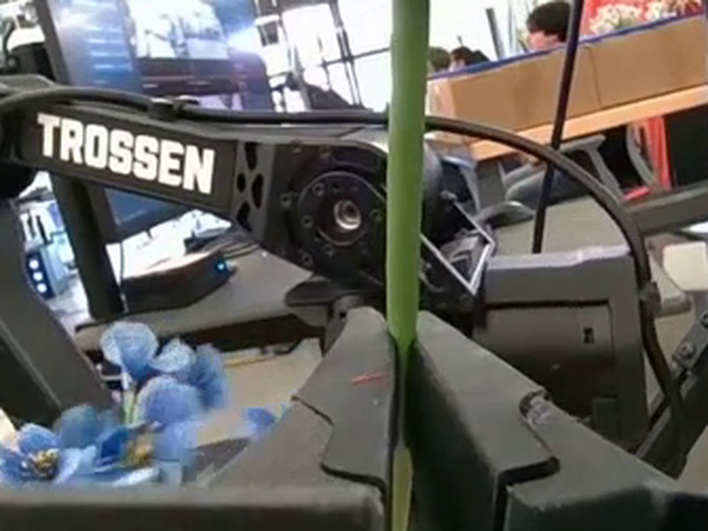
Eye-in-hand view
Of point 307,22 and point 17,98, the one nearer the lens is point 17,98.
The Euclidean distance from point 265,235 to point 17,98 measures 14 cm.
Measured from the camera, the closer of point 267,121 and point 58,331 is point 267,121.
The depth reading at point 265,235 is 27 cm.
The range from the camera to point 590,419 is 26 cm.
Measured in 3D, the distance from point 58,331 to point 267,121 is 17 cm.
